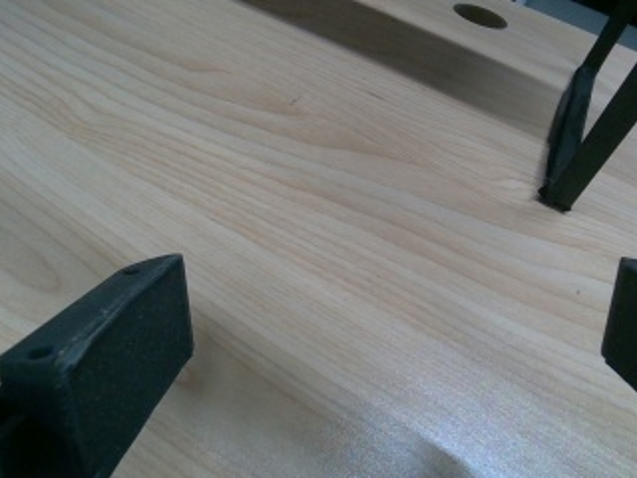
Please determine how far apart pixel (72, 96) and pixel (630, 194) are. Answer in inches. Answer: 10.7
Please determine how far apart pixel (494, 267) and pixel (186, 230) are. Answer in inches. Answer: 4.5
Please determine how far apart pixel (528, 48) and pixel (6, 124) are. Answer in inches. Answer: 13.6
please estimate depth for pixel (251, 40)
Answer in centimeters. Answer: 25.7
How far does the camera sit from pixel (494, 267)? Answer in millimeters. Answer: 162
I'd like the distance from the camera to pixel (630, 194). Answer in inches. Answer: 8.4
